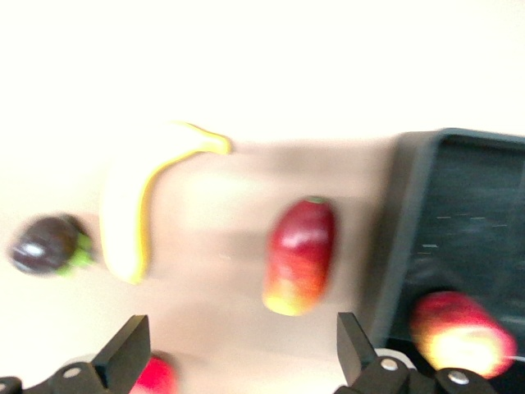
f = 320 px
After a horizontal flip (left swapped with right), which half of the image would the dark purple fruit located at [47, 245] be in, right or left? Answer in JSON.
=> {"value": "right"}
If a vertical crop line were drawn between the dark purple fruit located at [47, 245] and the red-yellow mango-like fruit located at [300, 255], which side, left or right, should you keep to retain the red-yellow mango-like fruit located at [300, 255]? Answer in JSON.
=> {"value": "right"}
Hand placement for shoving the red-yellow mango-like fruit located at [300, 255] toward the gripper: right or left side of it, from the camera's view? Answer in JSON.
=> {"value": "right"}
